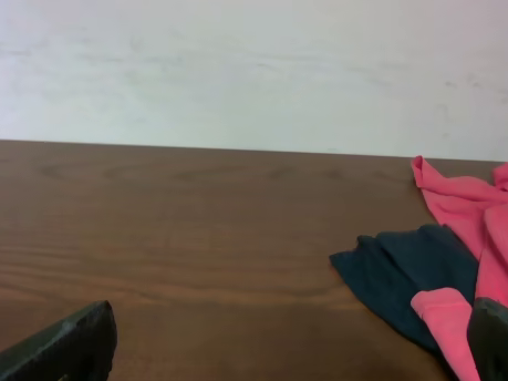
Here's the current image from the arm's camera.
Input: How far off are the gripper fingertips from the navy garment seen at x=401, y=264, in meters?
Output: About 0.276 m.
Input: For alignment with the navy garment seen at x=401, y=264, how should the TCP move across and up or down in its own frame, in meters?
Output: Right: 0.107 m, down: 0.131 m.
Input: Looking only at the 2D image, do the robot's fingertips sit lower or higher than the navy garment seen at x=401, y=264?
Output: Lower.
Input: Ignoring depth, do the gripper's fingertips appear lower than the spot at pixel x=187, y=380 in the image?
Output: No.
